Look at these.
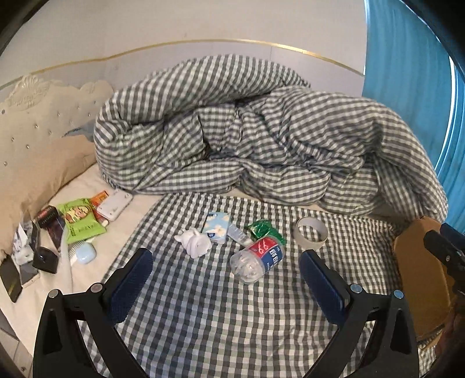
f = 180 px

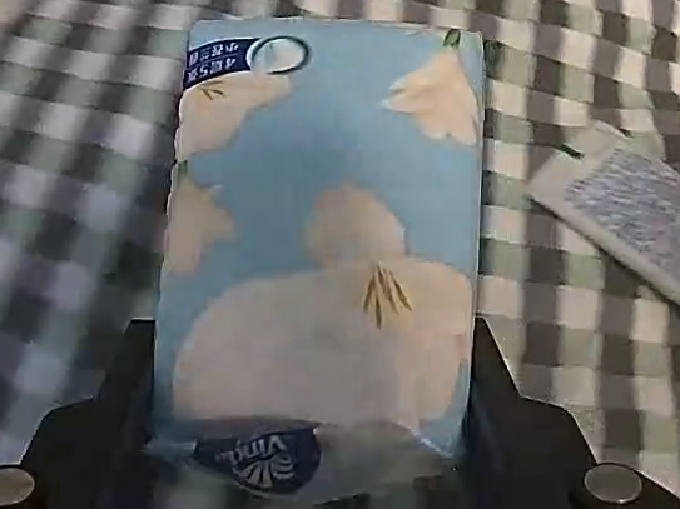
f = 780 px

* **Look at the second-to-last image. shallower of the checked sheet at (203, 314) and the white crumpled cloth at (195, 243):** the checked sheet
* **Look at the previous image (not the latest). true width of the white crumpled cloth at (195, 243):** 0.061m
